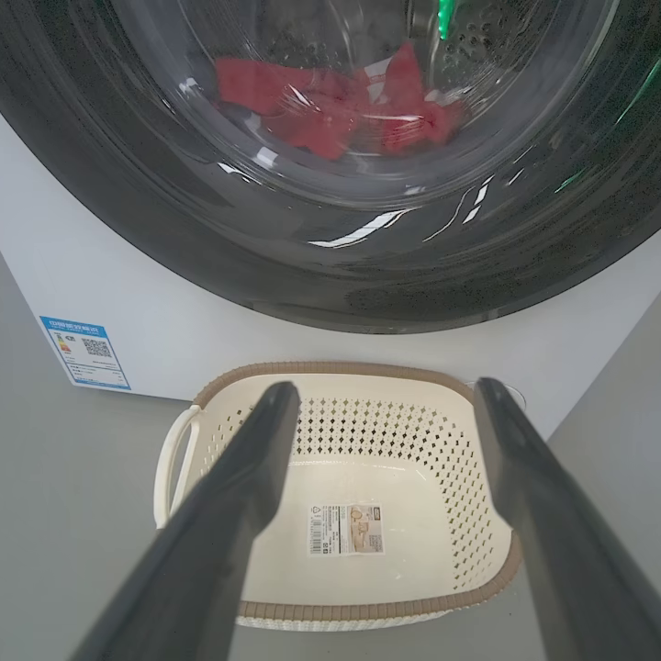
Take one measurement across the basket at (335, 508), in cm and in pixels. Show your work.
Actual size ≈ 22.7 cm
Edges: (332, 363), (339, 630)
Apparent size = sqrt((339 - 332)^2 + (630 - 363)^2) = 267 px
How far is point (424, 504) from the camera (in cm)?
49.4
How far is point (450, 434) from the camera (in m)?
0.48
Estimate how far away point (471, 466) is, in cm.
45.0
